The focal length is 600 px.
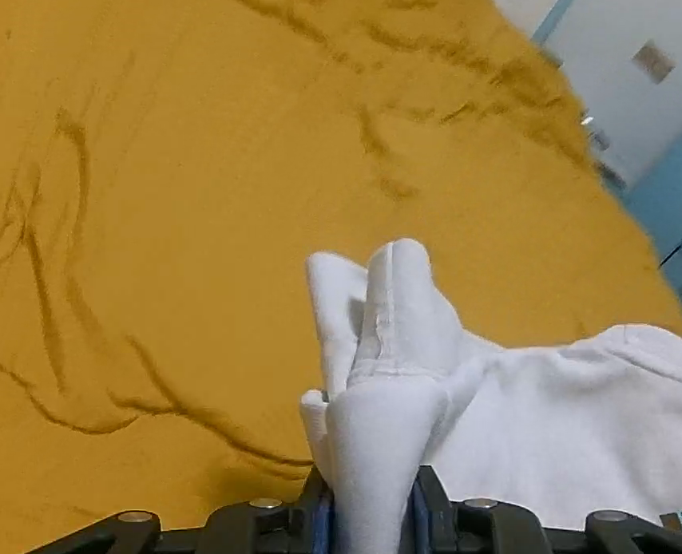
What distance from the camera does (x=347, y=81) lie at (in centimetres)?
76.8

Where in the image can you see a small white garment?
(544, 410)

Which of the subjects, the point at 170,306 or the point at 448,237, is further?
the point at 448,237

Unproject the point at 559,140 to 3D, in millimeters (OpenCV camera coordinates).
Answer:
(519, -339, 1337)

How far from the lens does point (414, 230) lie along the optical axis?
0.538 meters

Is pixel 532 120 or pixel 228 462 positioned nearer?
pixel 228 462

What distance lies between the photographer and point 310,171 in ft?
1.706

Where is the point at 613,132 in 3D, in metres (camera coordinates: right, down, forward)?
(1.011, -0.563, 2.024)

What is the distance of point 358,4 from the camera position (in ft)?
3.663

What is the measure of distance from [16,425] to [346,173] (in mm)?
400

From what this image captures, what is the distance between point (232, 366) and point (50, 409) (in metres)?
0.104

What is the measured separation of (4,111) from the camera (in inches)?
13.73

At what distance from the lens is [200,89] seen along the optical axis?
1.725ft

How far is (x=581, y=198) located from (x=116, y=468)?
3.143 ft

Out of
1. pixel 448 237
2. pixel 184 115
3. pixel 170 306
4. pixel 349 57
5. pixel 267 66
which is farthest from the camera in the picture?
pixel 349 57

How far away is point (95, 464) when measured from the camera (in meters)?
0.220

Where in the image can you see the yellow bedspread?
(57, 162)

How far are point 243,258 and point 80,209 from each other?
110mm

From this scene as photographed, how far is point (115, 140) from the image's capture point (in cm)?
39.5
